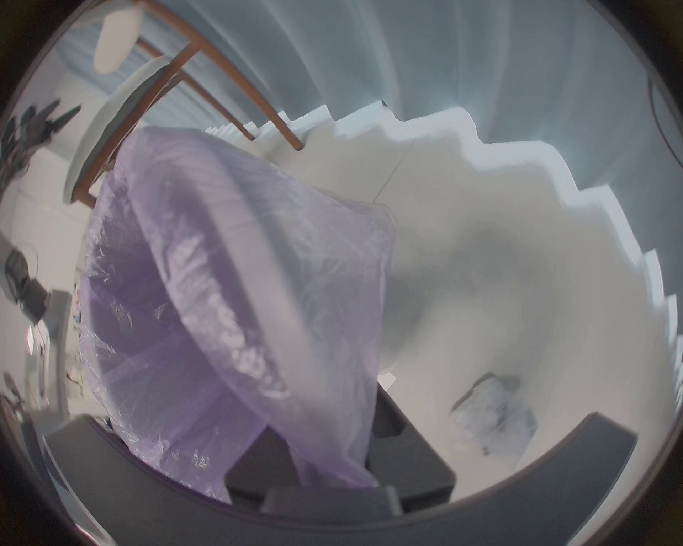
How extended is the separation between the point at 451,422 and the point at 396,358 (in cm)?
12.9

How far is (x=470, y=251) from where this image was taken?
256 millimetres

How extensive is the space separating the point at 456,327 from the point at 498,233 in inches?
6.80

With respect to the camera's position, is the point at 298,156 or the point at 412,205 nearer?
the point at 412,205

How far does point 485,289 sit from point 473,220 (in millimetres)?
118

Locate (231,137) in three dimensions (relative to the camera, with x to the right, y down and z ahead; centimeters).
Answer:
(-57.0, -71.2, 73.9)

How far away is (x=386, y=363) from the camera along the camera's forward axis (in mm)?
263

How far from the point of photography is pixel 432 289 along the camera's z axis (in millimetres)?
266

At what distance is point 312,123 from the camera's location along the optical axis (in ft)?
1.64

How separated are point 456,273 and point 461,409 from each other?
7.92 inches

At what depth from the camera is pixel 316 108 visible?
0.47m

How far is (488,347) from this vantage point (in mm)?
212

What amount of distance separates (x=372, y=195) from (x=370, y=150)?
0.14m

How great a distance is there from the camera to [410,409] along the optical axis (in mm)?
229

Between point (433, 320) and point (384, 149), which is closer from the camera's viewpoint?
point (433, 320)

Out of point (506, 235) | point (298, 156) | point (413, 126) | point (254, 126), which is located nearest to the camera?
point (506, 235)

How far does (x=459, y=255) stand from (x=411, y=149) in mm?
260

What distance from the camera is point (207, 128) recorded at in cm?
89.3

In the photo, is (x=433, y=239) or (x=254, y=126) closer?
(x=433, y=239)

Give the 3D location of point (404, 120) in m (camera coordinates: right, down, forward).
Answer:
(0.139, -0.330, 0.316)

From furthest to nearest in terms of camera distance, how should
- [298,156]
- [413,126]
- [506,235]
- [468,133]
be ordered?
[298,156]
[413,126]
[468,133]
[506,235]

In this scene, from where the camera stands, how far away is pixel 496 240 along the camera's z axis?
0.24 metres

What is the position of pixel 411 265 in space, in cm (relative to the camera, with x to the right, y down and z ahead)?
(11.6, -1.2, 28.6)
